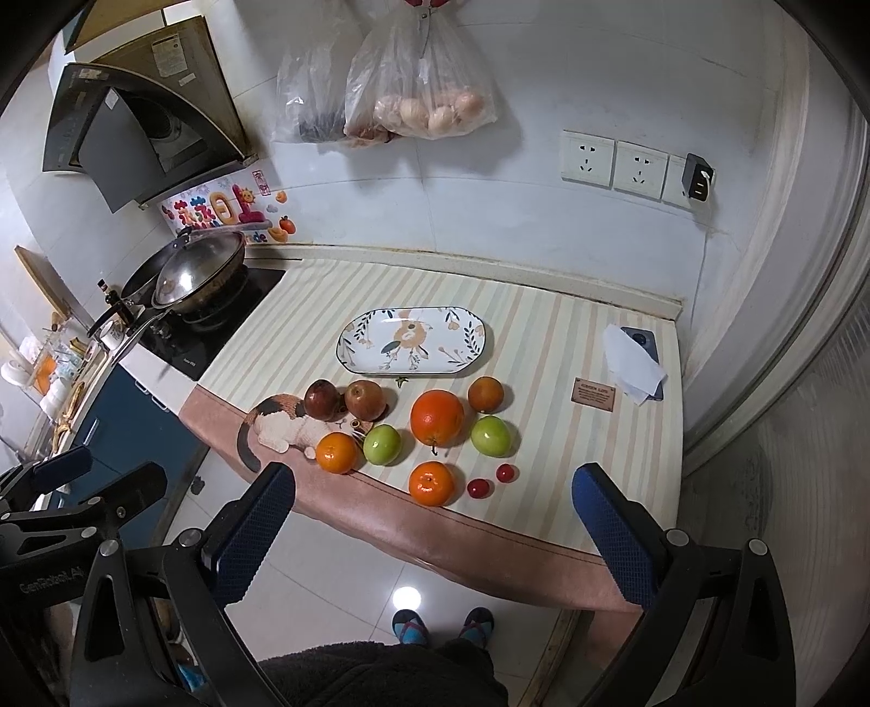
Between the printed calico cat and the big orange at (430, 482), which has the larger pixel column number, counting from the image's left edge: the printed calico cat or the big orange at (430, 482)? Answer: the big orange
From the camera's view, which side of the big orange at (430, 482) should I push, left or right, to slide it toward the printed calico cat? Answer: right
